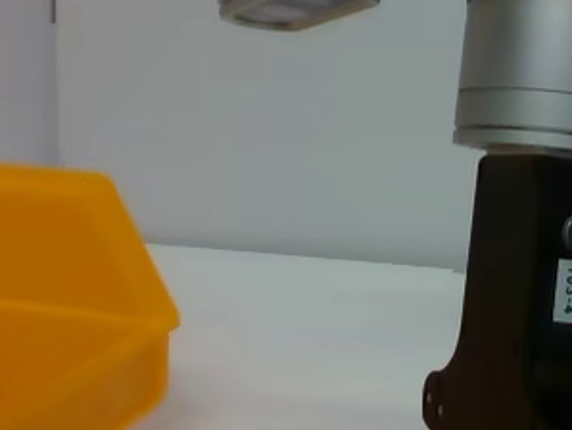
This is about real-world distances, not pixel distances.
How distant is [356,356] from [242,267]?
7.29 inches

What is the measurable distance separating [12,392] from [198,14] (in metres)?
0.369

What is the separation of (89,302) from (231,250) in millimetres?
341

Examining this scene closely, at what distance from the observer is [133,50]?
83.4cm

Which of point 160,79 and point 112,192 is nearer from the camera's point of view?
point 112,192

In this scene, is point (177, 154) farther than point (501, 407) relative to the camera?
Yes

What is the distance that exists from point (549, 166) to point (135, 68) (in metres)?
0.579

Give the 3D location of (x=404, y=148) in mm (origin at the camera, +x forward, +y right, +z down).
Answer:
(804, 81, -46)

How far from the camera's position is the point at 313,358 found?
0.635 meters

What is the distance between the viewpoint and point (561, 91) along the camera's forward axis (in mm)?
286

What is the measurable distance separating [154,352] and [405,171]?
354 mm

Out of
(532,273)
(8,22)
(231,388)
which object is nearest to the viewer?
(532,273)

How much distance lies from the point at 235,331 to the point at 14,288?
18.3cm

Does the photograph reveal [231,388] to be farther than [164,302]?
Yes

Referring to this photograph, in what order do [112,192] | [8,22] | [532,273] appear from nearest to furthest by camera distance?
[532,273] → [112,192] → [8,22]

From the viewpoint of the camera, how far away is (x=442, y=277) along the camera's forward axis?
78.7cm

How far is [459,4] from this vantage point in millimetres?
770

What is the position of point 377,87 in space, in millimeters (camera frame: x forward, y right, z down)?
(798, 62, -88)

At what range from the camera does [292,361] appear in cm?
62.9

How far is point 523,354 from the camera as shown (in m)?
0.292

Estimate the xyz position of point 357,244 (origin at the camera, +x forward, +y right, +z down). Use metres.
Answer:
(0.829, 0.051, 0.021)

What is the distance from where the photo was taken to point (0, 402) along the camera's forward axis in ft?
1.728

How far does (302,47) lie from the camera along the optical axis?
80.4 centimetres
